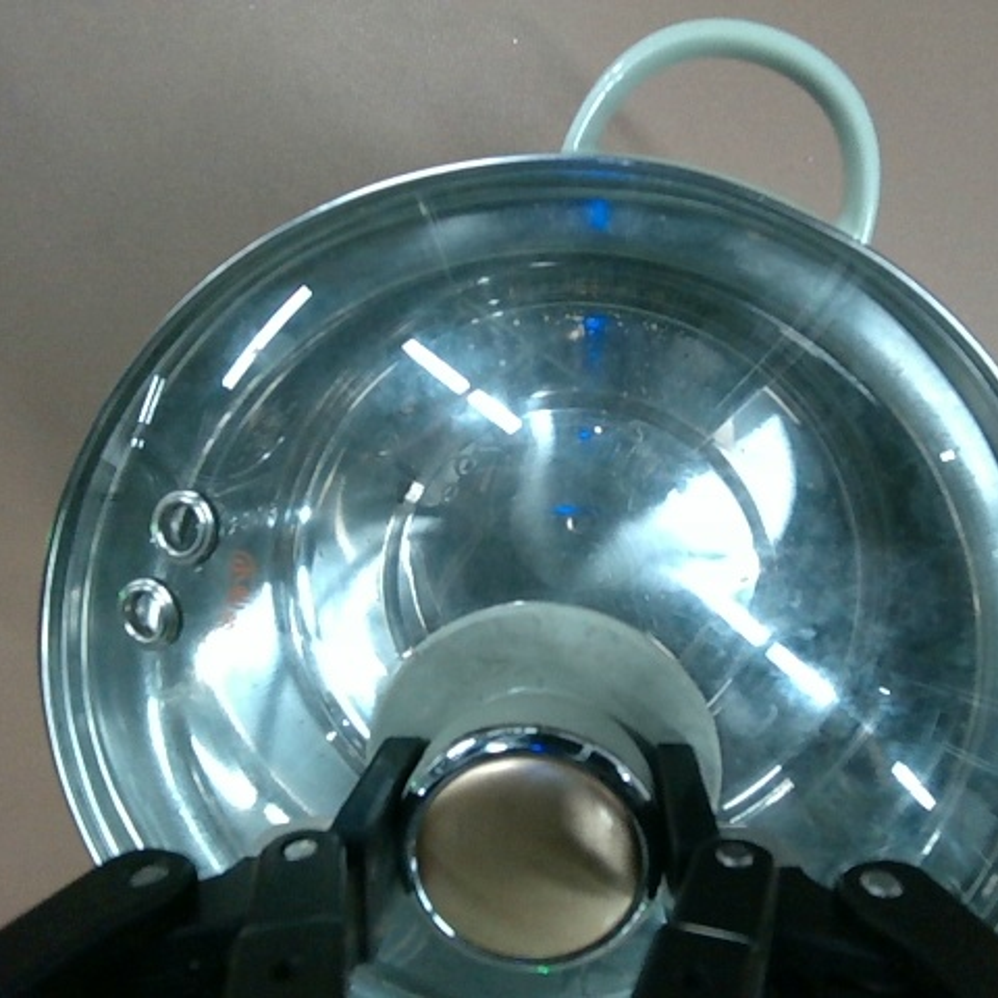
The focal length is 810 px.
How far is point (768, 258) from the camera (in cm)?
16.9
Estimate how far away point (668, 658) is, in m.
0.157
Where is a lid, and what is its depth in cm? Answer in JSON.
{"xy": [583, 477], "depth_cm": 20.0}
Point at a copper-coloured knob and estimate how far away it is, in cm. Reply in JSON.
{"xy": [531, 843], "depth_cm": 12.9}
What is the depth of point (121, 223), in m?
0.296
